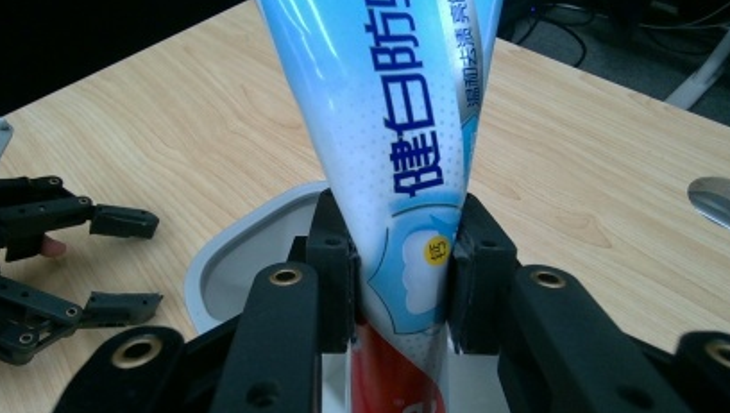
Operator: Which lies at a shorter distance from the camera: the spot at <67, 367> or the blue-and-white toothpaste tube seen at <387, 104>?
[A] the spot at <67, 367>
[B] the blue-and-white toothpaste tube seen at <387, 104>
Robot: [B] the blue-and-white toothpaste tube seen at <387, 104>
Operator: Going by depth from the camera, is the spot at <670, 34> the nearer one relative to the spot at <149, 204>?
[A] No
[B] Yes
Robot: [A] No
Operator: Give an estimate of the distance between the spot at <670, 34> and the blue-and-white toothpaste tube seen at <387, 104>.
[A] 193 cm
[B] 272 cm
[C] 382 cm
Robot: [A] 193 cm
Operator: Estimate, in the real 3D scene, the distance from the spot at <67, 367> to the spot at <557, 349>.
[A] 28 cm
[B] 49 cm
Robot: [A] 28 cm
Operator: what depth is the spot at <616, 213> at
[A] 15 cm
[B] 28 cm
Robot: [B] 28 cm
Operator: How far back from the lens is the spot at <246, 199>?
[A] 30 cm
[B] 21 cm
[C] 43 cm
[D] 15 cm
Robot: [A] 30 cm
